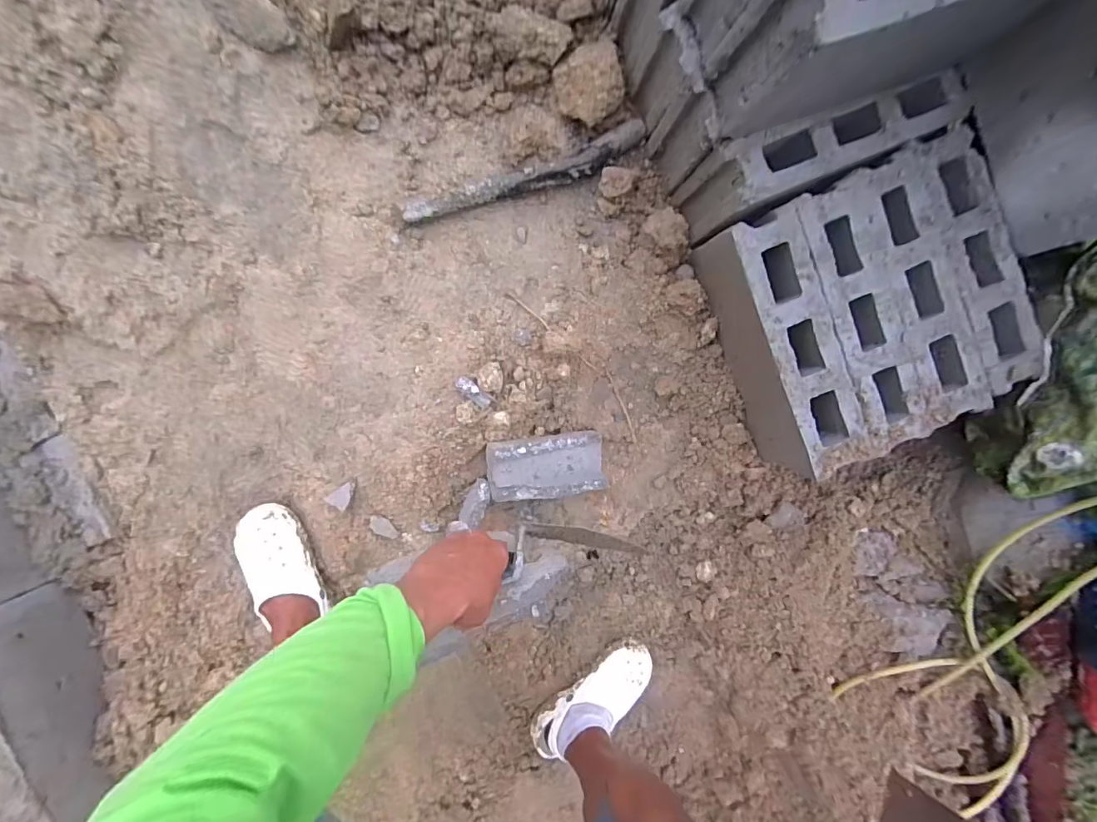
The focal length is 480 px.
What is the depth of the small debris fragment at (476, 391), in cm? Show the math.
Edge pixels: (459, 377), (490, 407)
Physical span ≈ 7.2 cm
Span in pixels = √((490 − 459)² + (407 − 377)²) = 43 px
Distance = focal length × physical span ÷ span in pixels = 480 × 7.2 ÷ 43 = 80.4 cm
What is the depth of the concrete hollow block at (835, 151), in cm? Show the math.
Edge pixels: (680, 208), (960, 76)
Physical span ≈ 48.3 cm
Span in pixels = √((960 − 680)² + (208 − 76)²) = 310 px
Distance = focal length × physical span ÷ span in pixels = 480 × 48.3 ÷ 310 = 74.8 cm
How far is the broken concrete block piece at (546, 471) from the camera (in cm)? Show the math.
Edge pixels: (486, 475), (602, 461)
Physical span ≈ 19.9 cm
Span in pixels = √((602 − 486)² + (475 − 461)²) = 117 px
Distance = focal length × physical span ÷ span in pixels = 480 × 19.9 ÷ 117 = 81.6 cm
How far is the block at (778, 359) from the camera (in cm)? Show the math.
Edge pixels: (740, 222), (826, 477)
Physical span ≈ 44.5 cm
Span in pixels = √((826 − 740)² + (477 − 222)²) = 269 px
Distance = focal length × physical span ÷ span in pixels = 480 × 44.5 ÷ 269 = 79.4 cm
